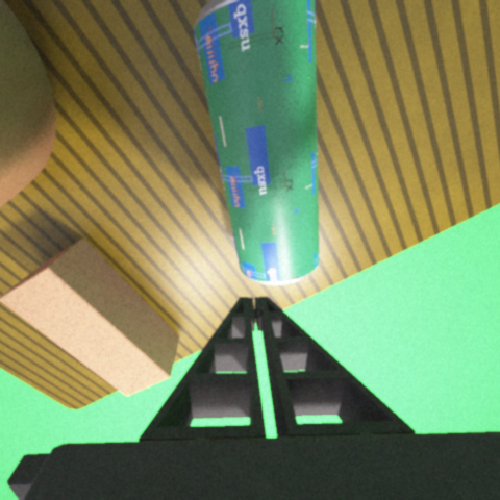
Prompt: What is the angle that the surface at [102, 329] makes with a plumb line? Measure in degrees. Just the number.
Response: 90

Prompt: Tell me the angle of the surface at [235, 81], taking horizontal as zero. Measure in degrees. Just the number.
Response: 28

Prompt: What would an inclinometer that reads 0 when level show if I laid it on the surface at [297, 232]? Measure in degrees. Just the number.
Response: 19

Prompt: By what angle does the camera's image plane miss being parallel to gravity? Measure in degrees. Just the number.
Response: 62

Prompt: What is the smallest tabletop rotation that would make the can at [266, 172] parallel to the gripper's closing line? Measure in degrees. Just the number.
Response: 81

